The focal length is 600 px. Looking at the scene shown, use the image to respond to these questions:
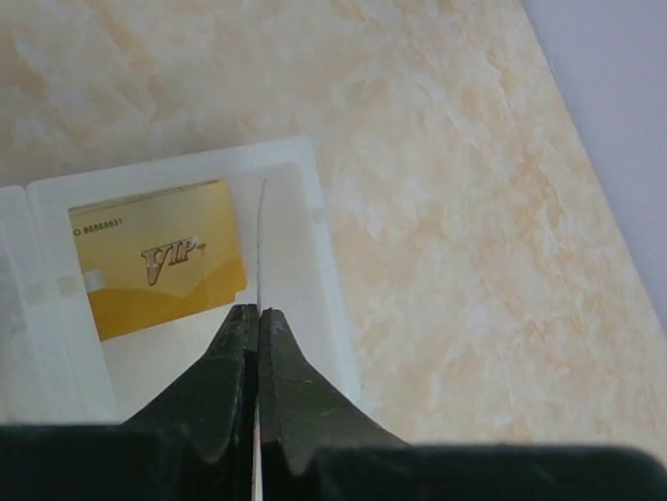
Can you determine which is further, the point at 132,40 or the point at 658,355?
the point at 658,355

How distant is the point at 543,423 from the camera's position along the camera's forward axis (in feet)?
1.720

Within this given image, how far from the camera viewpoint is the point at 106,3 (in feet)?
0.903

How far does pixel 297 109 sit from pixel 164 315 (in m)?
0.156

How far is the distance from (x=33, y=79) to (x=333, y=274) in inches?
6.32

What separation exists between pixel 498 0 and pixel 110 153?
14.02 inches

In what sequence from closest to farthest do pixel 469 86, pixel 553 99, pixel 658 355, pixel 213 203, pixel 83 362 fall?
pixel 83 362 → pixel 213 203 → pixel 469 86 → pixel 553 99 → pixel 658 355

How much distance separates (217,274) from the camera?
10.98 inches

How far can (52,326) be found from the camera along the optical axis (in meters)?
0.183

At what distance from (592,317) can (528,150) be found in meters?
0.176

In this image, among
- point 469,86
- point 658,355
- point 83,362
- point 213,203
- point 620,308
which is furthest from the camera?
point 658,355

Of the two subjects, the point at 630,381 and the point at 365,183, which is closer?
the point at 365,183

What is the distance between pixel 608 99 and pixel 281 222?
1.292ft

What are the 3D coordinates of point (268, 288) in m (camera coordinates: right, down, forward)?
(-0.032, 0.018, 0.281)

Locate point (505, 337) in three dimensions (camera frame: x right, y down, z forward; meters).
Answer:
(0.133, 0.069, 0.490)

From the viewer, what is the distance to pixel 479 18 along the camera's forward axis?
476 millimetres

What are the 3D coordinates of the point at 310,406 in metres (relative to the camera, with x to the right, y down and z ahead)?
(-0.004, 0.022, 0.085)

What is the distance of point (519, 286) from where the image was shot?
50.3 centimetres

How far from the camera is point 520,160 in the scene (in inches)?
20.03

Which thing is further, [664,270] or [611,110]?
[664,270]

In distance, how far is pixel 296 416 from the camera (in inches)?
3.19

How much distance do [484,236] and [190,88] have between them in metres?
0.264

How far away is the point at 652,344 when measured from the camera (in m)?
0.665
